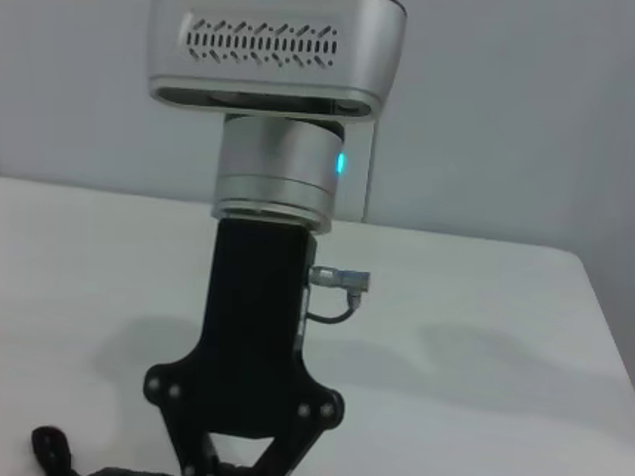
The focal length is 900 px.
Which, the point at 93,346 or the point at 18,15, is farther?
the point at 18,15

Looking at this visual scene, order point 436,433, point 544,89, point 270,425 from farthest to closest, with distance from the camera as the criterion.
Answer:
point 544,89 → point 436,433 → point 270,425

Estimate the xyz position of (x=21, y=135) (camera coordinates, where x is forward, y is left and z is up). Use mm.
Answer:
(885, 293, 102)

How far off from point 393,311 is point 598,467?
21.6 centimetres

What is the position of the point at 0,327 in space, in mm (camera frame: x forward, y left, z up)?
(614, 219, -62)

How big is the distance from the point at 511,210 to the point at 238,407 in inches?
21.23

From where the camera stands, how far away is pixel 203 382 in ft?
1.233

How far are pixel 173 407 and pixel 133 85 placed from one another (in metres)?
0.533

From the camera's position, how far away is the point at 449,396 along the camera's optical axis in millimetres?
591

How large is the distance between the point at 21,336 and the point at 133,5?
0.354 meters

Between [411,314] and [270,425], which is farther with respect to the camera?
[411,314]

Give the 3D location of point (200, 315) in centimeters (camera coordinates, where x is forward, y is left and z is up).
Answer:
(66.5, 8.7, -5.8)

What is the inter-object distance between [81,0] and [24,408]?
44.2cm

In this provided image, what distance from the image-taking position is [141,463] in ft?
1.595

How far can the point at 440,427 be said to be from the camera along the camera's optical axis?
555 millimetres

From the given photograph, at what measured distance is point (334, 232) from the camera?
860mm

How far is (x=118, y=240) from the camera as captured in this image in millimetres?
785

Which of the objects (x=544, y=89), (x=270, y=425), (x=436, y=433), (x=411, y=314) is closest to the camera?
(x=270, y=425)

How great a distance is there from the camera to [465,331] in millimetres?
685

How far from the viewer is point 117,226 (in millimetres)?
815

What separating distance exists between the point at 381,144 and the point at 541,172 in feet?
0.483

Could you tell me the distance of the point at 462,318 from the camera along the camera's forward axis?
707 mm
